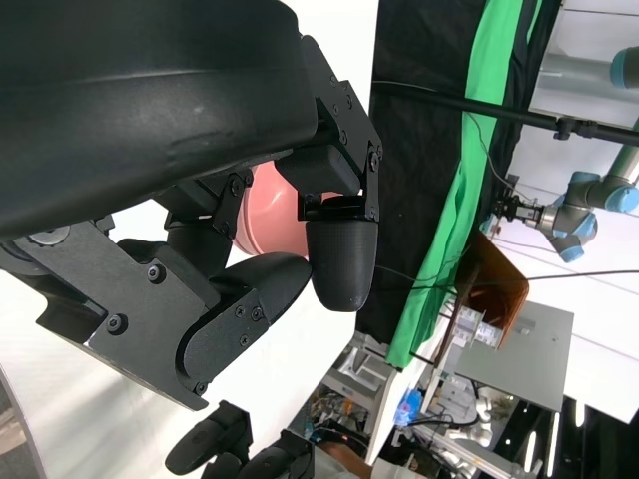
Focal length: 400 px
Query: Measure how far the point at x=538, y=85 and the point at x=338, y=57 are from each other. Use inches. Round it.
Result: about 50 in
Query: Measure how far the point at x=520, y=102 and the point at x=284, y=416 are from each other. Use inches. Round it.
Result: about 39 in
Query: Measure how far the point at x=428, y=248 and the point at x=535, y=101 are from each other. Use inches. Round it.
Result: about 38 in
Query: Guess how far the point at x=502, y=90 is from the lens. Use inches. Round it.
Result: about 33 in
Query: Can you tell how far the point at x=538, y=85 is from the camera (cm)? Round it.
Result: about 144 cm
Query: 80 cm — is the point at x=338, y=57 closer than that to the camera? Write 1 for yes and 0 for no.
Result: 1
